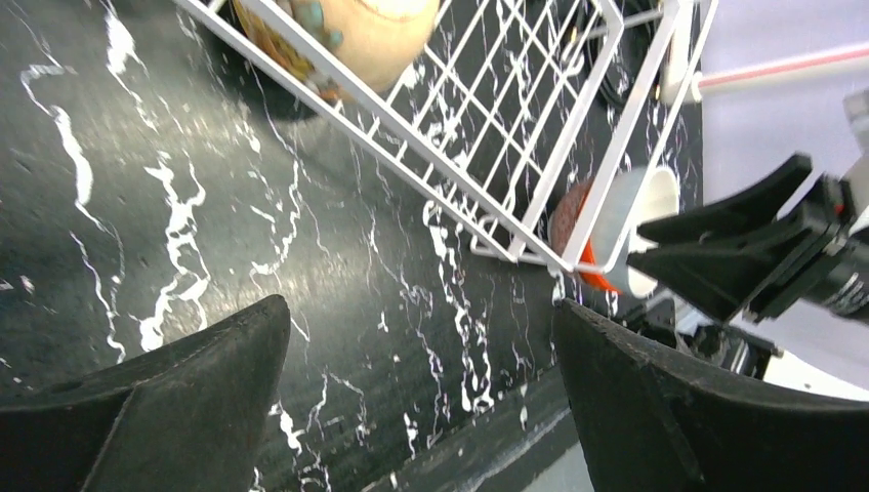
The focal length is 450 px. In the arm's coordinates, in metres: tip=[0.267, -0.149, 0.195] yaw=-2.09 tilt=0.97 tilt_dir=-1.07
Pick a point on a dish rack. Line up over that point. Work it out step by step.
Dish rack: pixel (490, 209)
Spot straight below the gripper: (255, 255)
Offset right in the picture: about 0.110 m
Offset up in the picture: about 0.032 m
Picture right, in the arm's axes = (cos(yaw), sin(yaw)) = (cos(-2.09), sin(-2.09)) = (-0.496, -0.868)
Picture up, in the arm's axes = (-sin(yaw), cos(yaw)) = (0.868, -0.496)
Move = offset right * picture right + offset up * picture up = 0.110 * (-0.496, -0.868) + 0.032 * (0.868, -0.496) = (-0.027, -0.111) m
Target = tip + move = (0.267, -0.149) + (-0.027, -0.111) = (0.240, -0.260) m
Distance to move = sqrt((-0.027)^2 + (-0.111)^2) = 0.114 m
Already lined up (within 0.02 m)? 0.114 >= 0.02, so no
